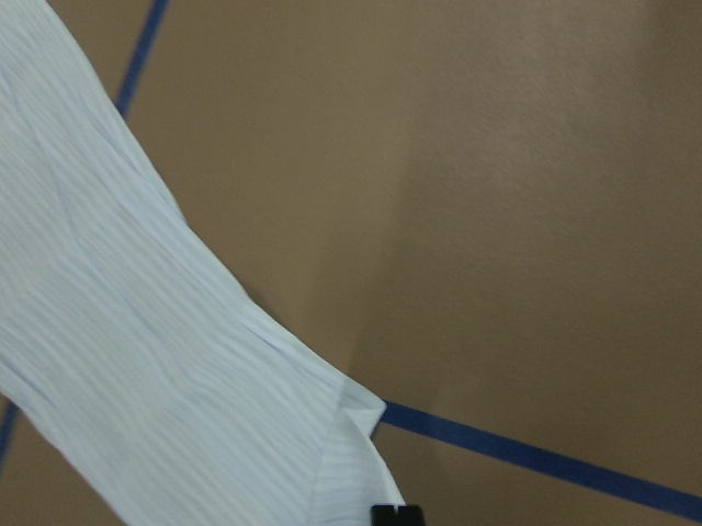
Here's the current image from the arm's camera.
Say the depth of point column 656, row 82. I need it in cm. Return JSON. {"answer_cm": 24.1}
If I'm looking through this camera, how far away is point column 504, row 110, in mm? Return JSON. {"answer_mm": 250}
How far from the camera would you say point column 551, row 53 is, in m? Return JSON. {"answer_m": 0.251}
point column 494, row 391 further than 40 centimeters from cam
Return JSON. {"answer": false}
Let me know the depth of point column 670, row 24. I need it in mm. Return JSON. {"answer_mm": 244}
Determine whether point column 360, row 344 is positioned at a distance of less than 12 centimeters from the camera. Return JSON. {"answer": false}
